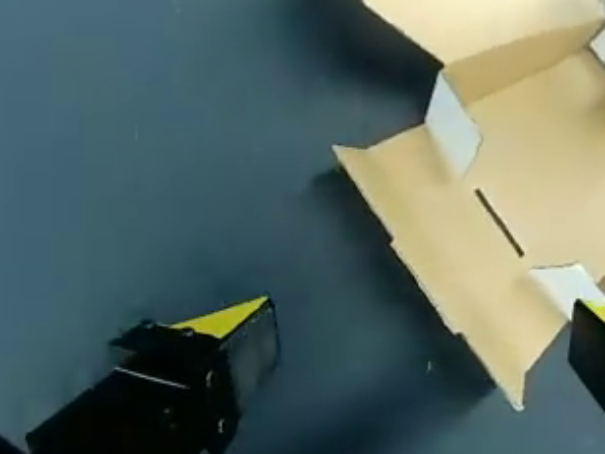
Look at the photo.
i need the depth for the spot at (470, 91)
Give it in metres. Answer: Approximately 0.22 m.
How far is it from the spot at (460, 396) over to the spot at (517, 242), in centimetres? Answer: Roughly 9 cm.
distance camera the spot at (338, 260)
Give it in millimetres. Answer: Its depth is about 193 mm.
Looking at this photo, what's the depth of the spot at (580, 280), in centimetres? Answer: I'd estimate 17 cm.
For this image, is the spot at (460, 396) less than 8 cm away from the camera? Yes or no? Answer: No
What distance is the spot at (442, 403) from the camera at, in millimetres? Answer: I'd say 177 mm.
